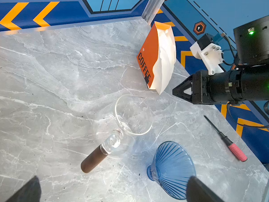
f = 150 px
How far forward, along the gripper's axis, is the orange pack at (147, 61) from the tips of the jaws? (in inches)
15.8 inches
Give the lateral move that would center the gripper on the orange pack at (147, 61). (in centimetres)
right: 10.6 centimetres
